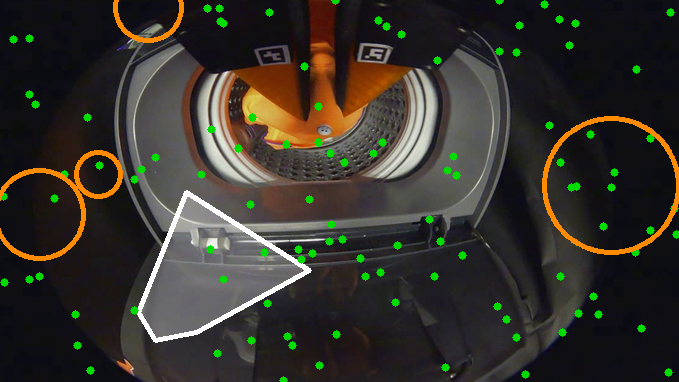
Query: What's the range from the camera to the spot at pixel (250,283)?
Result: 6.4 inches
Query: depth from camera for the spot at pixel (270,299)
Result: 6.0 inches
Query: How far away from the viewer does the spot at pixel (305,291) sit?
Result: 6.5 inches
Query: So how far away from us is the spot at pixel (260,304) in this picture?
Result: 5.8 inches
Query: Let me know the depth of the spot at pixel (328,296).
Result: 6.4 inches
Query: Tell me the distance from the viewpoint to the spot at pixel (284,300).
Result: 6.1 inches
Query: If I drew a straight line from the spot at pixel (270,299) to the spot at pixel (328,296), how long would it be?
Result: 2.2 inches
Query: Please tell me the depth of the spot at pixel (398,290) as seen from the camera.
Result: 6.8 inches
